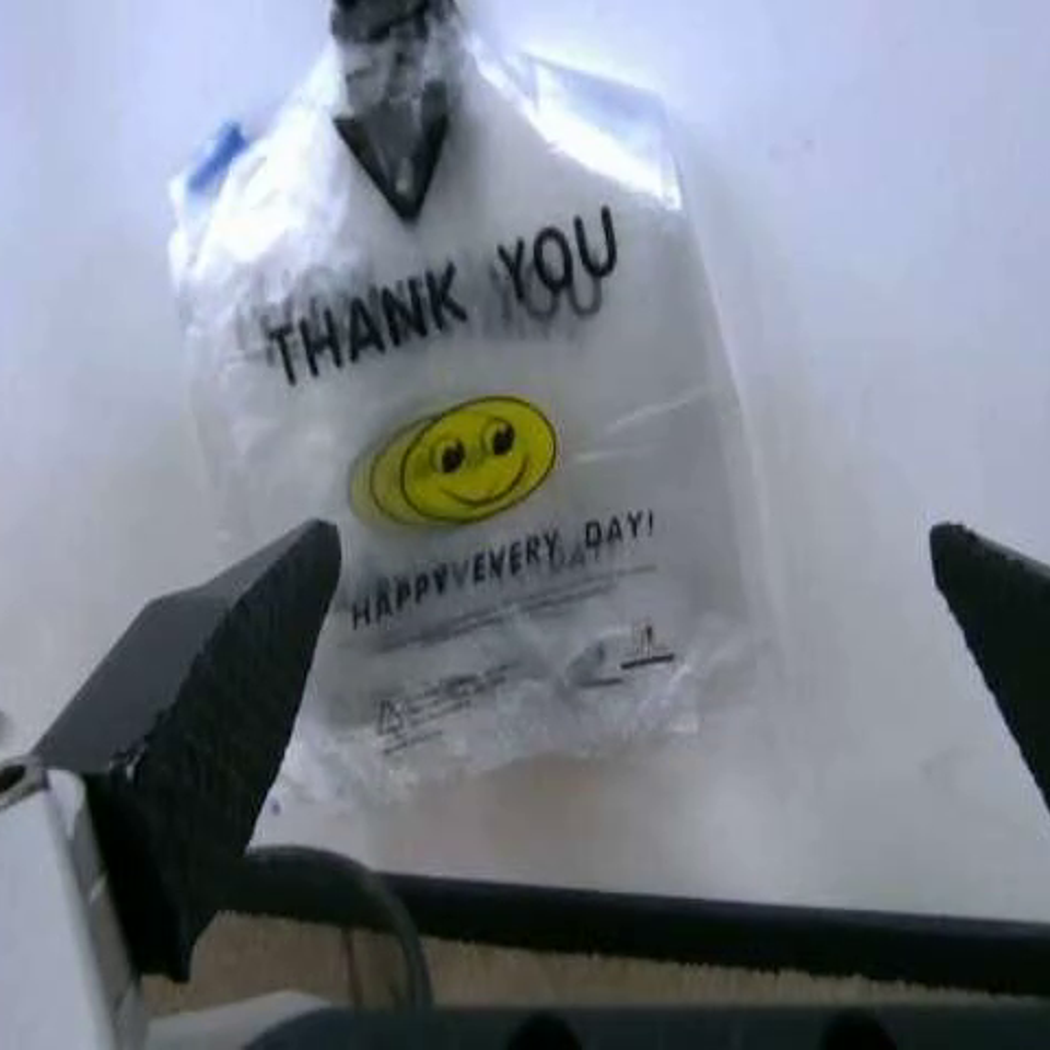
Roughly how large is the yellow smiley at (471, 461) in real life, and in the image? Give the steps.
Actual size ≈ 14.1 cm
Edges: (352, 505), (554, 431)
Size in pixels = √((554 − 352)² + (505 − 431)²) = 215 px
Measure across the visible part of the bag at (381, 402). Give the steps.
Actual size ≈ 34.6 cm
Edges: (201, 439), (715, 334)
Size in pixels = √((715 − 201)² + (439 − 334)²) = 525 px
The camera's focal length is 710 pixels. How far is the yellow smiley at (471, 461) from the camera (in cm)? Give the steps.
Distance = focal length × actual size ÷ size in pixels = 710 × 14.1 ÷ 215 = 46.6 cm
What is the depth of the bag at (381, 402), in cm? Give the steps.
Distance = focal length × actual size ÷ size in pixels = 710 × 34.6 ÷ 525 = 46.8 cm
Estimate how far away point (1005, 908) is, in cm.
52.6
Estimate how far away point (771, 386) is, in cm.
46.1
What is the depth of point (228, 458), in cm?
48.4
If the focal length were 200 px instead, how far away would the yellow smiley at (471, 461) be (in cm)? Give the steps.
Distance = focal length × actual size ÷ size in pixels = 200 × 14.1 ÷ 215 = 13.1 cm
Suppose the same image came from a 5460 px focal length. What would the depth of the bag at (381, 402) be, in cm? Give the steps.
Distance = focal length × actual size ÷ size in pixels = 5460 × 34.6 ÷ 525 = 359.8 cm
